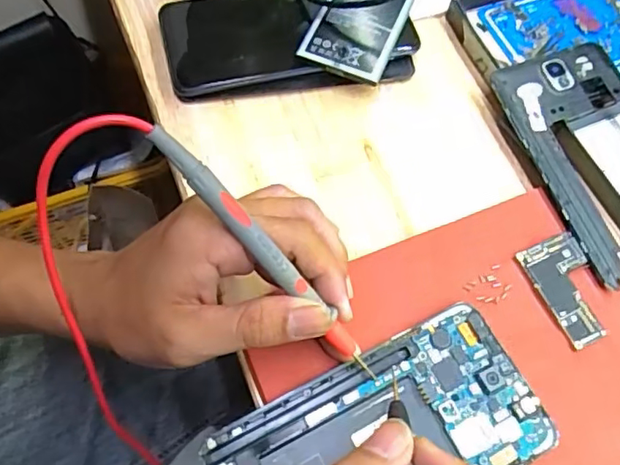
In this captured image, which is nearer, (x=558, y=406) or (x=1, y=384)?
(x=558, y=406)

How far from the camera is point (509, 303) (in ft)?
0.975

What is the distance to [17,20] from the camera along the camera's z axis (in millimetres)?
883

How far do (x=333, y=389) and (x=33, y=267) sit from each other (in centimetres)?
15.9

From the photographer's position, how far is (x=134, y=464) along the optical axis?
441 mm

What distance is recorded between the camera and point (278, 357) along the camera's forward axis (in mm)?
277

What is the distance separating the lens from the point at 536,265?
0.997 ft

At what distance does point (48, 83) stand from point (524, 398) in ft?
2.906

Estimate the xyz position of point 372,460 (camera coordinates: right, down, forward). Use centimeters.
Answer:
(2.1, 7.8, 19.8)

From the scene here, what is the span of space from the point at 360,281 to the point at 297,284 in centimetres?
5.9

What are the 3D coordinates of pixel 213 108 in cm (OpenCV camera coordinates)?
(-6.0, -7.6, 35.7)

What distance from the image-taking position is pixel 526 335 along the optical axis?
286 mm

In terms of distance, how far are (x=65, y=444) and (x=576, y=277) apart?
35.2cm

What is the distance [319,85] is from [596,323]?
0.682 ft

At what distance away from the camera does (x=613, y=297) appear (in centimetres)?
30.0

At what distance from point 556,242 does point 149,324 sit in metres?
0.213

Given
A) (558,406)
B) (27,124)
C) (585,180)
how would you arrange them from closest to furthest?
1. (558,406)
2. (585,180)
3. (27,124)

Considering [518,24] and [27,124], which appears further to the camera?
[27,124]

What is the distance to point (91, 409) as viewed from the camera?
1.331ft

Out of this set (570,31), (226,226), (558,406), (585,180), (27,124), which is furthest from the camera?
(27,124)

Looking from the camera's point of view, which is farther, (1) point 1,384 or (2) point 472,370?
(1) point 1,384

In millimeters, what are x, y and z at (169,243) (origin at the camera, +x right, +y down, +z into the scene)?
(-58, 4, 239)

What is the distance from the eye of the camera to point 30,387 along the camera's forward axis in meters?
0.405
